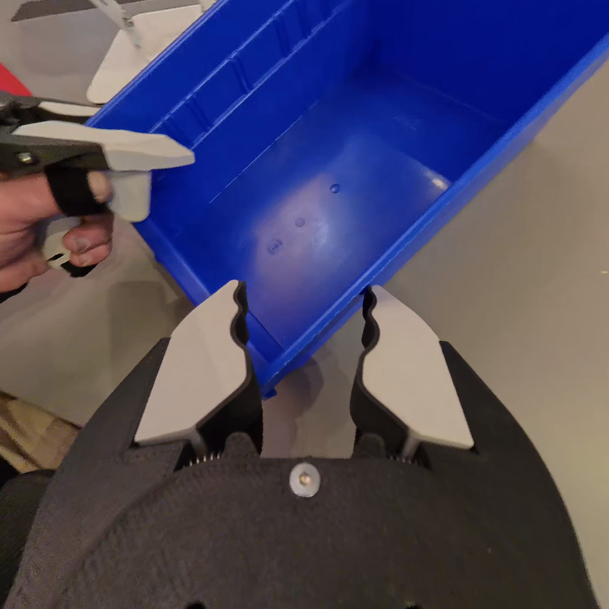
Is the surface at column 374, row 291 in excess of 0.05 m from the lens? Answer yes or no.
yes
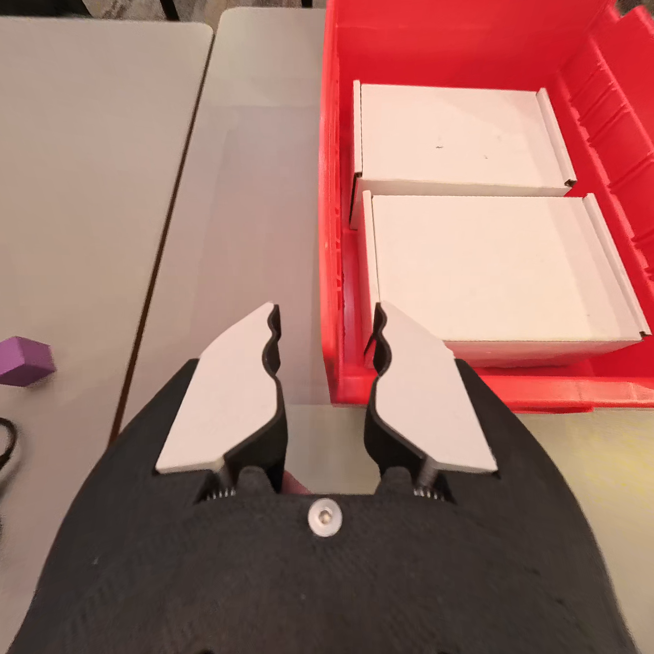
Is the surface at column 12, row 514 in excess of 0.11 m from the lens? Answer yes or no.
yes
